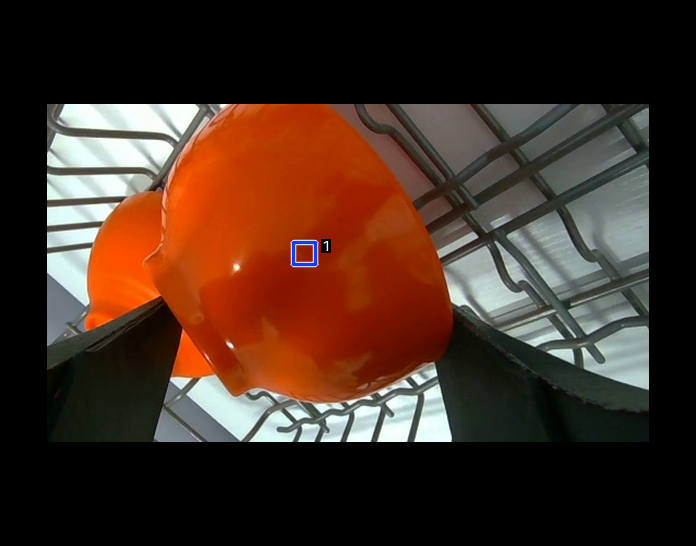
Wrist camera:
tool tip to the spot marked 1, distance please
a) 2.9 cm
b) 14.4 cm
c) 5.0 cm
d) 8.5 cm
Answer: c)
